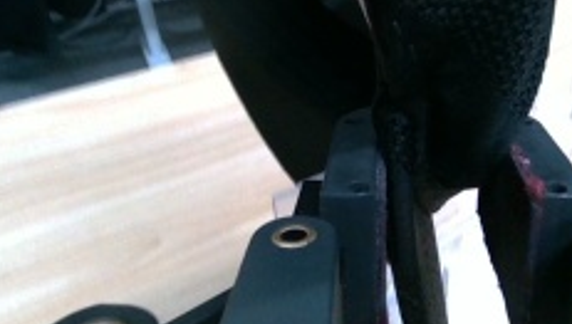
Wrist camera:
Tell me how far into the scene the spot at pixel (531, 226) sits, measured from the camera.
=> roughly 7.2 cm
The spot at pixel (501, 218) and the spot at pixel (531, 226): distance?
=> roughly 1.2 cm
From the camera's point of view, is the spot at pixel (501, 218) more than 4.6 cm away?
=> yep
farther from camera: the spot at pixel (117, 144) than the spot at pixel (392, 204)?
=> yep
